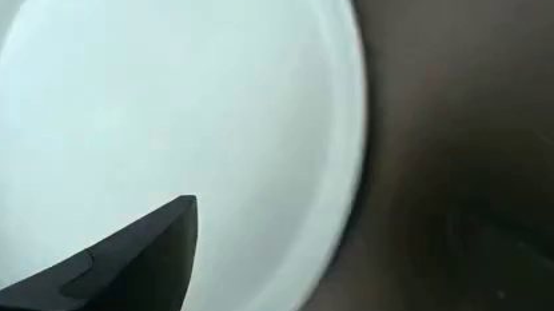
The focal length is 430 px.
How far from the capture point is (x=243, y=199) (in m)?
0.142

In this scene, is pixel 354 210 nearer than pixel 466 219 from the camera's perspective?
No

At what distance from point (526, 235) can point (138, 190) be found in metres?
0.122

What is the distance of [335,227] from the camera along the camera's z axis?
0.425 ft

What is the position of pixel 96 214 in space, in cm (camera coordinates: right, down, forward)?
(-6.7, 2.2, 16.1)

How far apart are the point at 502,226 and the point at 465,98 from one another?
0.048m

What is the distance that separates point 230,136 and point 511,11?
9.1 centimetres

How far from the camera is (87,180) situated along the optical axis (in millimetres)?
162

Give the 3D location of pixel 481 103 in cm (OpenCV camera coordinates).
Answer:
(5.7, -1.5, 12.0)

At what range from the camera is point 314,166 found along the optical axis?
13.4 cm

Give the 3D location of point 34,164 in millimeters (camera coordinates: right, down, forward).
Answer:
(-96, 4, 170)

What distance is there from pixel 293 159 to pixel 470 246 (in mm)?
59

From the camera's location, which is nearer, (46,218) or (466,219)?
(466,219)

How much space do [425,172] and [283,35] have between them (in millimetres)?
61

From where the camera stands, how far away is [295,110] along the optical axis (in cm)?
13.6

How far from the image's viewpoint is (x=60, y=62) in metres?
0.166

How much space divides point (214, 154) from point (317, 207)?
39mm

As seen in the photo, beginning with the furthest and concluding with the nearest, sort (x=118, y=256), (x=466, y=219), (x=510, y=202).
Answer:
(x=510, y=202), (x=466, y=219), (x=118, y=256)

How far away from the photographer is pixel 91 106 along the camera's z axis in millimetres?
161

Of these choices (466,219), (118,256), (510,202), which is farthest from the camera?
(510,202)

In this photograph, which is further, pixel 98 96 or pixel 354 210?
pixel 98 96

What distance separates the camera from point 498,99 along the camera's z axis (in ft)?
0.390

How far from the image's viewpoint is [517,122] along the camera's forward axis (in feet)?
0.386
